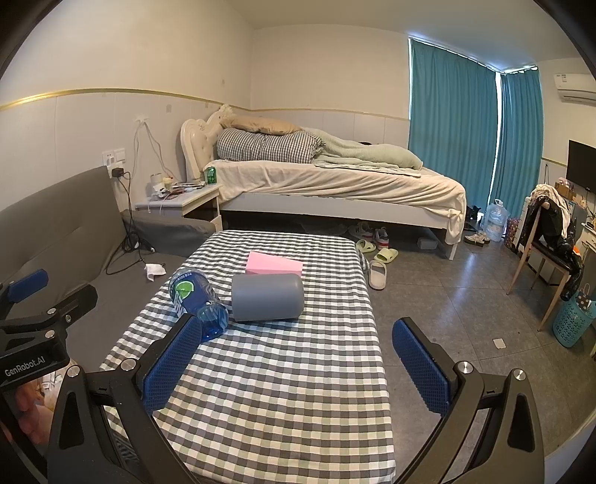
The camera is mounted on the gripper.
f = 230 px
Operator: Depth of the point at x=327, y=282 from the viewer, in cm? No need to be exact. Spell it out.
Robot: forty-four centimetres
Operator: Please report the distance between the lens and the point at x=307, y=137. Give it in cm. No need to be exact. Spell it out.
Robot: one hundred sixty-five centimetres
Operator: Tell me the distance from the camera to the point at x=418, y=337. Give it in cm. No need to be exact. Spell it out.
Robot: eight centimetres
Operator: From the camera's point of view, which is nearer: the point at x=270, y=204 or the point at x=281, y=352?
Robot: the point at x=281, y=352
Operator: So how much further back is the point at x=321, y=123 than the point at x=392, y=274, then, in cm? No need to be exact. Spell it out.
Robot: one hundred eighteen centimetres
